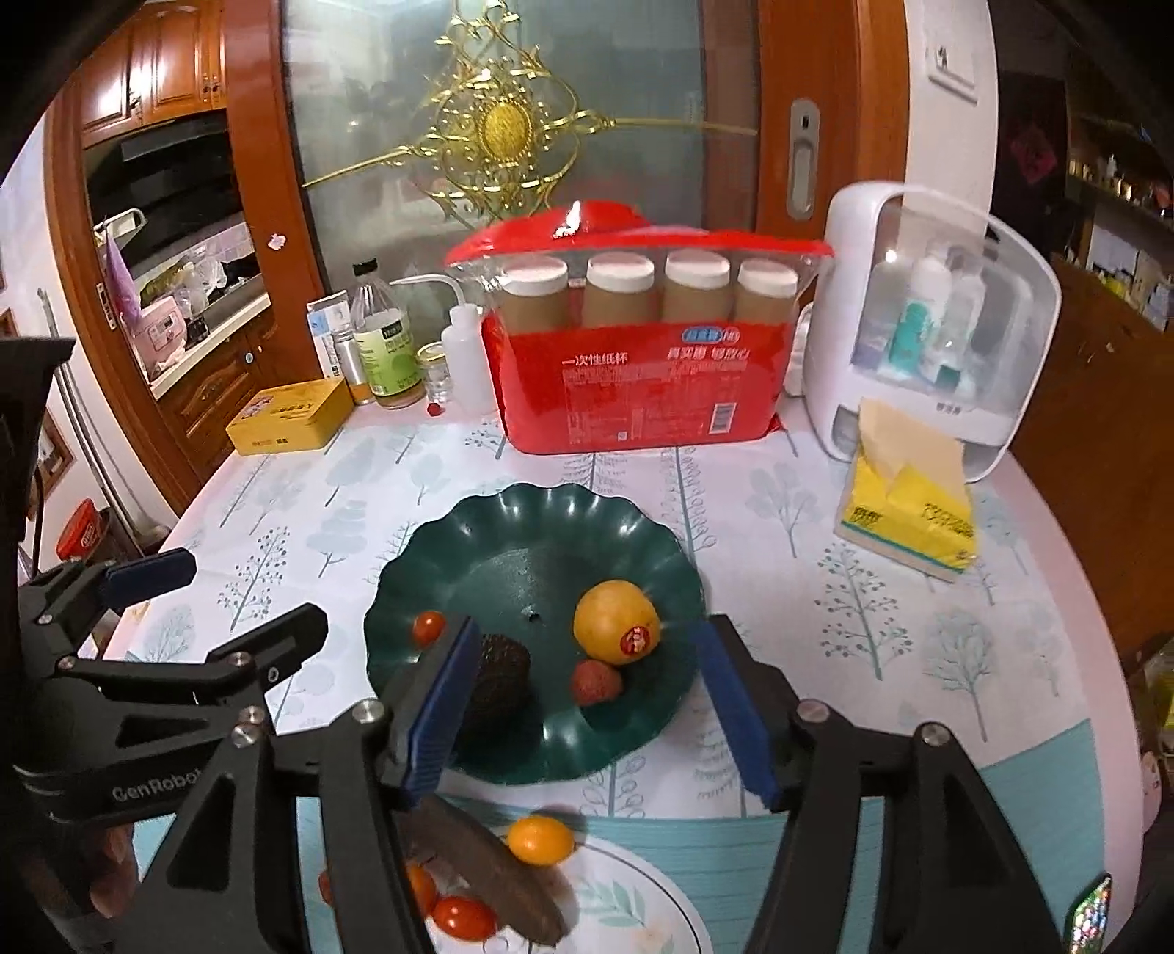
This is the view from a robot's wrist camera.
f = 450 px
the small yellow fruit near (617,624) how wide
5.1 cm

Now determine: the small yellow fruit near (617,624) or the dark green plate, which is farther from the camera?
the dark green plate

